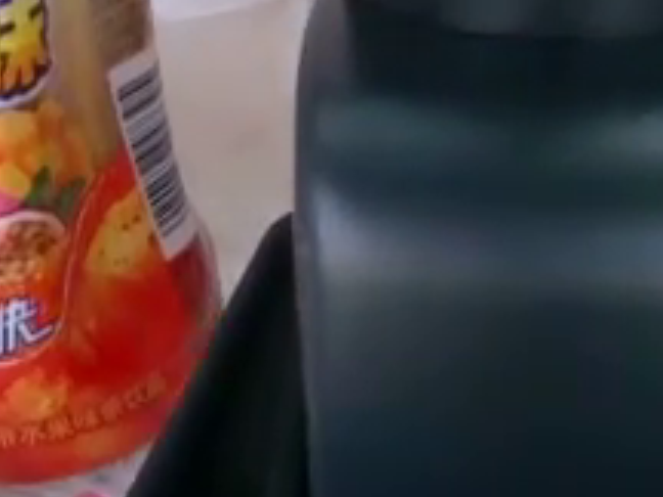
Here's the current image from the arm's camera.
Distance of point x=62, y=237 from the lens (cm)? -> Somewhere near 15.0 centimetres.
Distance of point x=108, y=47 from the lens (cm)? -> Somewhere near 14.6 centimetres.
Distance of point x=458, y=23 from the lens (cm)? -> Somewhere near 6.6 centimetres.
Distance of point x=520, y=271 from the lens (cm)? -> Somewhere near 5.9 centimetres.
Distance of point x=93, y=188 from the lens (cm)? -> Somewhere near 15.1 centimetres.
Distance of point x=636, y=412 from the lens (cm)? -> Somewhere near 6.4 centimetres.
